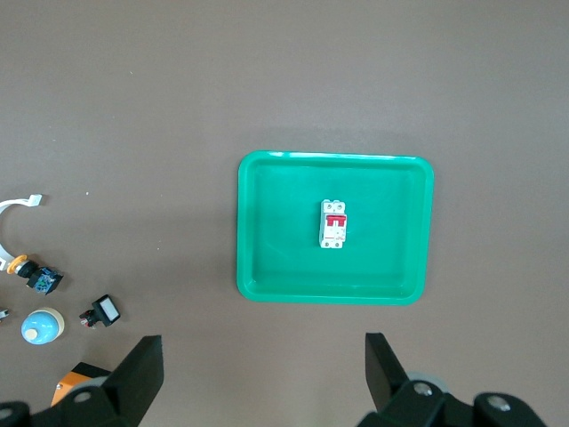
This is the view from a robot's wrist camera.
Estimate the straight-line distance from the gripper tips to the breaker at pixel column 335, row 225. Reply in plain English. -> From the end effector fingertips to the breaker at pixel column 335, row 225 it is 40.4 cm.
